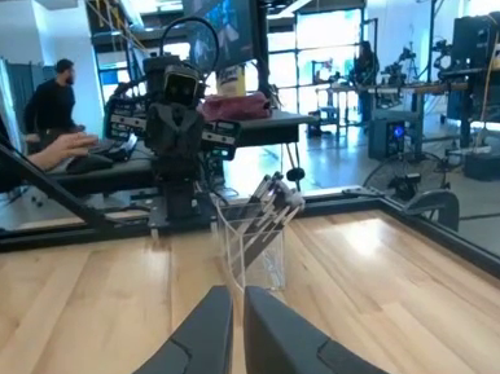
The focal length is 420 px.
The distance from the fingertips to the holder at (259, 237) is 0.41 m.
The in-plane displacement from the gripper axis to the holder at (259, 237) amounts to 0.06 m right and 0.13 m down.
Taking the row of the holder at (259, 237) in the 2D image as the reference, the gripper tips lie below it.
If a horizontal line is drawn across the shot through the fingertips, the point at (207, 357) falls below it.
